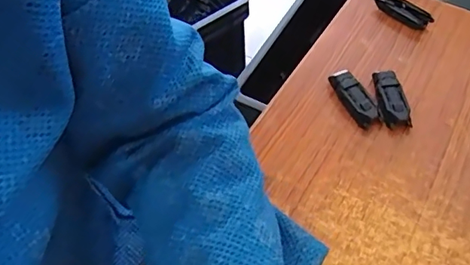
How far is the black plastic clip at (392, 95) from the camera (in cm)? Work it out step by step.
Edges: (386, 70), (397, 125)
Physical size ≈ 5.2 cm
Size in the image = √((397 - 386)² + (125 - 70)²) = 56 px
Focal length ≈ 480 px
Depth = focal length × physical size / size in the image = 480 × 5.2 / 56 = 44.6 cm
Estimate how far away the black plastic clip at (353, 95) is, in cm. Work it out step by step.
Edges: (336, 72), (372, 123)
Physical size ≈ 5.8 cm
Size in the image = √((372 - 336)² + (123 - 72)²) = 62 px
Depth = focal length × physical size / size in the image = 480 × 5.8 / 62 = 44.9 cm
